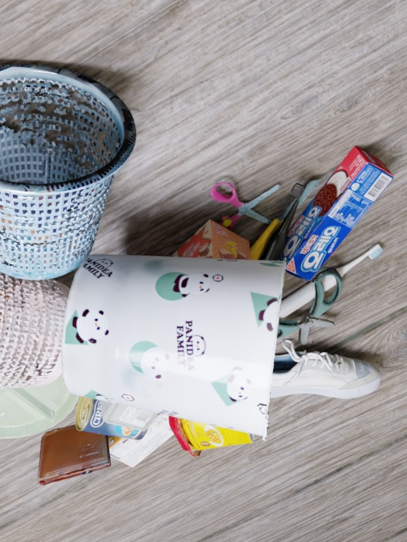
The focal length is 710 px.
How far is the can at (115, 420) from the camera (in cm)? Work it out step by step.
Opposite edges: (75, 412), (148, 427)
Actual span ≈ 12.6 cm
Apparent span = √((148 - 75)² + (427 - 412)²) = 75 px
Distance = focal length · actual span / apparent span = 710 · 12.6 / 75 = 119.3 cm
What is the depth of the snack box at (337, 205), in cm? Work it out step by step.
Opposite edges: (376, 157), (287, 271)
Actual span ≈ 21.5 cm
Apparent span = √((376 - 287)² + (271 - 157)²) = 145 px
Distance = focal length · actual span / apparent span = 710 · 21.5 / 145 = 105.3 cm
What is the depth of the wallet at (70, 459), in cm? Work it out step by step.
Opposite edges: (39, 461), (108, 442)
Actual span ≈ 12.2 cm
Apparent span = √((108 - 39)² + (461 - 442)²) = 72 px
Distance = focal length · actual span / apparent span = 710 · 12.2 / 72 = 120.3 cm
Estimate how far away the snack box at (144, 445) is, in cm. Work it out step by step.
Opposite edges: (111, 457), (171, 429)
Actual span ≈ 11.8 cm
Apparent span = √((171 - 111)² + (457 - 429)²) = 66 px
Distance = focal length · actual span / apparent span = 710 · 11.8 / 66 = 126.9 cm
